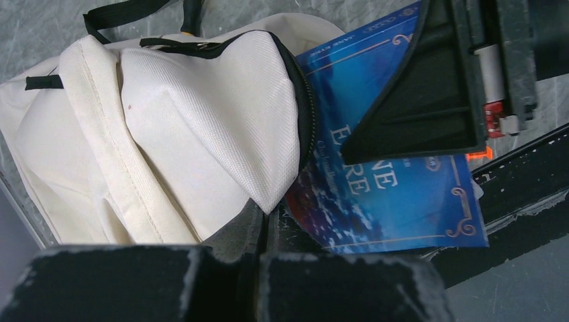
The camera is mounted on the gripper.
The camera sees the spot at pixel (21, 67) at a depth of 0.42m.
Seen from the camera, the spot at pixel (484, 39) lies at a depth of 0.14m.
The range from the camera to the spot at pixel (122, 132) is 0.17m.
Along the camera's viewing axis, the spot at pixel (40, 41) is 0.41m out.
Going straight from the spot at pixel (484, 39) to the spot at pixel (40, 41) covers 0.53m.
The segment joining the spot at pixel (21, 67) and the spot at pixel (539, 63) has a length of 0.59m.
